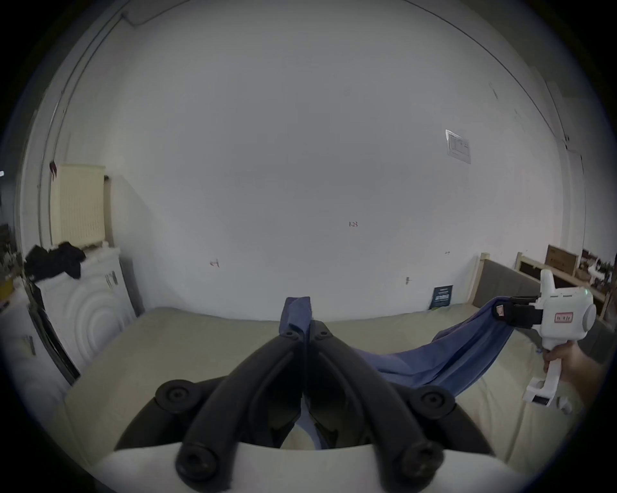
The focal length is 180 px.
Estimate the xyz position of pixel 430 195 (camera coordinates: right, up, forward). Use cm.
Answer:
(62.1, 26.4, 77.3)

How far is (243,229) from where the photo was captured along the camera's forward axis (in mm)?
761

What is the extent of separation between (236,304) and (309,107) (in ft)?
3.250

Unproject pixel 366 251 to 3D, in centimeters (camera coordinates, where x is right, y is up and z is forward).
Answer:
(26.7, -2.0, 81.9)

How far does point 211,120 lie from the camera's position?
625 millimetres

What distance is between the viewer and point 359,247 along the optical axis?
812 mm

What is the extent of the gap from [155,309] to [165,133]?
92.8 cm

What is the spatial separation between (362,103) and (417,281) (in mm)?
953

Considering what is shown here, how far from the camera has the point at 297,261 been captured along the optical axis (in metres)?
0.809

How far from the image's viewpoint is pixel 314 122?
0.664 m

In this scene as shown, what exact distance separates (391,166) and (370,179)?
129 millimetres

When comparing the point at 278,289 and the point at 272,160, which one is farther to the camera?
the point at 278,289

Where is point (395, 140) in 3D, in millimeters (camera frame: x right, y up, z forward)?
(406, 505, 700)

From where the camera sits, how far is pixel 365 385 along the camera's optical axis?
0.051 metres

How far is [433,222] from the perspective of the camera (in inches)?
31.82

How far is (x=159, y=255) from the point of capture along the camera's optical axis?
76.4 cm

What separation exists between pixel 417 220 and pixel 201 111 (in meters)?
1.189

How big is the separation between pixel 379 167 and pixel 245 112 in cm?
65.1

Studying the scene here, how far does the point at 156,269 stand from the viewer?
30.76 inches

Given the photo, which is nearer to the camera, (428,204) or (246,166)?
(246,166)

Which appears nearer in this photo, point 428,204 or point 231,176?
point 231,176
